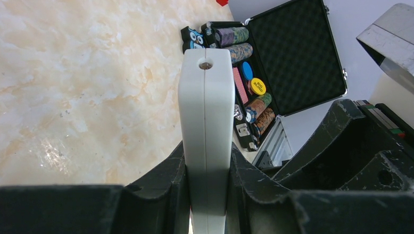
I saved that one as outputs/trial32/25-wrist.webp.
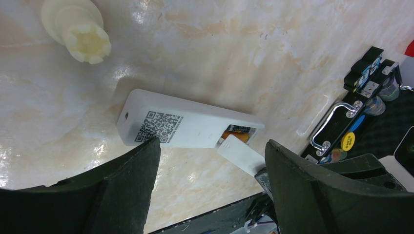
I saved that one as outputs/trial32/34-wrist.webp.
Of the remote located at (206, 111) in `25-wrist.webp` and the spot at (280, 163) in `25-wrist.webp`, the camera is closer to the remote located at (206, 111) in `25-wrist.webp`.
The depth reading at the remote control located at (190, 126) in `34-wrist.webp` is 16.1 centimetres.
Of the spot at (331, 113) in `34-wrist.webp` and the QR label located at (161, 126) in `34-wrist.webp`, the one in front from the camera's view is the QR label located at (161, 126) in `34-wrist.webp`.
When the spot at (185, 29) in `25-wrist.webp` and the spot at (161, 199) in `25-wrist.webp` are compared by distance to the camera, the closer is the spot at (161, 199) in `25-wrist.webp`.
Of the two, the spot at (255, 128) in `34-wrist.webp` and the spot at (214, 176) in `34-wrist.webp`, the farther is the spot at (214, 176) in `34-wrist.webp`.
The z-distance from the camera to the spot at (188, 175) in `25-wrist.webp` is 10.0 centimetres.
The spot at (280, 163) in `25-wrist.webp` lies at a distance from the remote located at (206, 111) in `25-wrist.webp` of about 68.3 centimetres.
